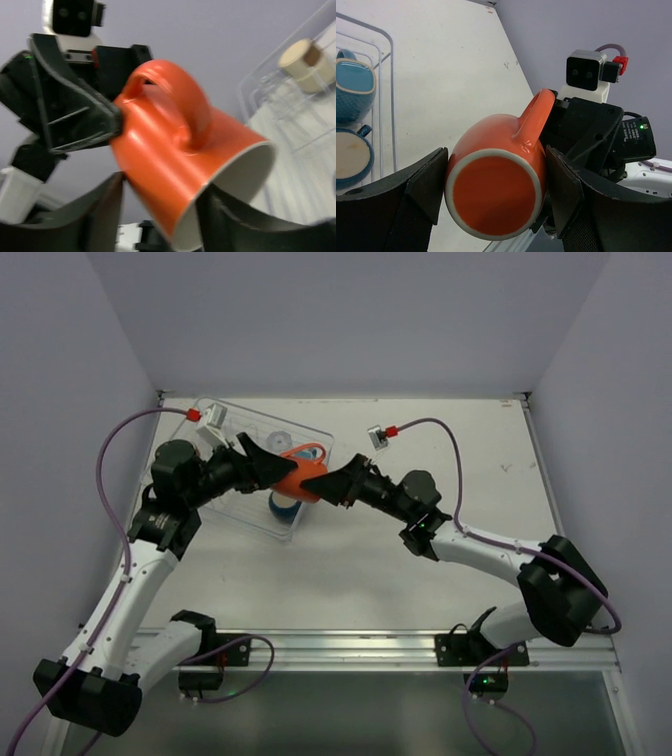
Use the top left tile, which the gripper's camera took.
Operator: Work out how long the cream cup at (302,62) is. Measure in cm.
Robot: 10.1
Operator: Tell me how far into the scene the cream cup at (302,62) sits, measured from the camera. Measure in cm.
Robot: 40.9
